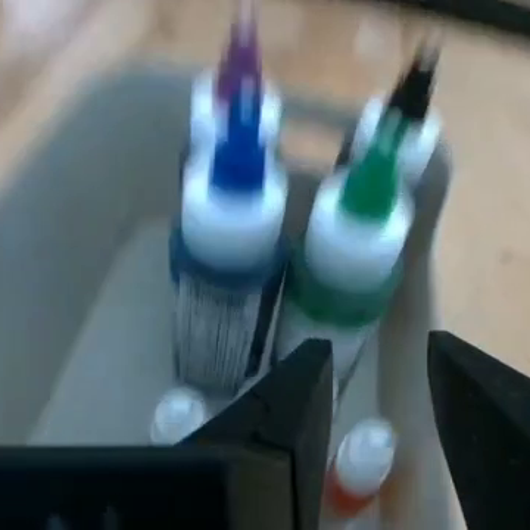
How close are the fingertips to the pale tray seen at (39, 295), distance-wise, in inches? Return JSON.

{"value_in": 4.9}

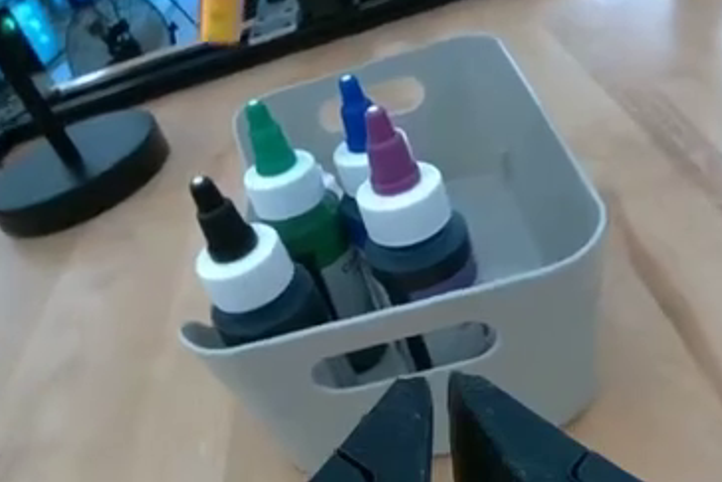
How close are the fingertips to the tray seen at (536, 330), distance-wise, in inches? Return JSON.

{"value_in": 3.9}

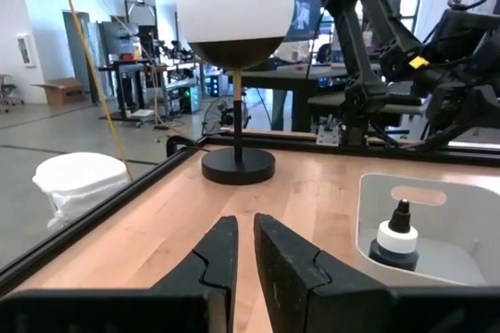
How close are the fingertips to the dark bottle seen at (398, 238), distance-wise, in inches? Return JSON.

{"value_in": 7.9}

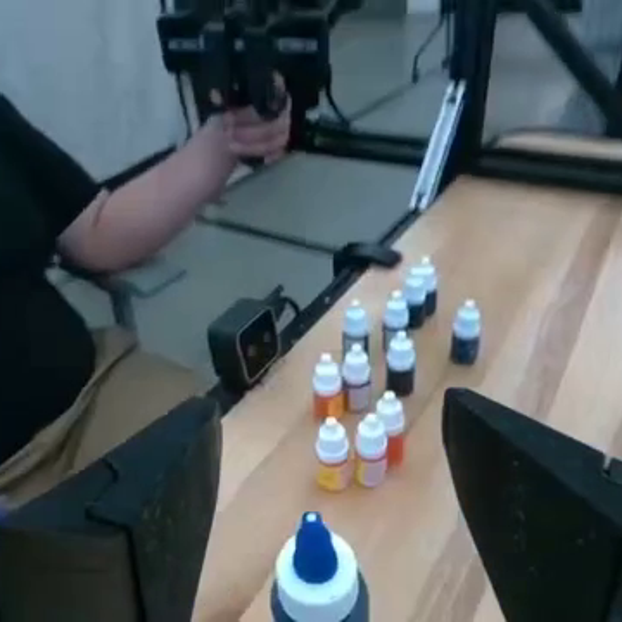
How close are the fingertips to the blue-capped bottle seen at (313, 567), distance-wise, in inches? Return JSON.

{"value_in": 3.7}

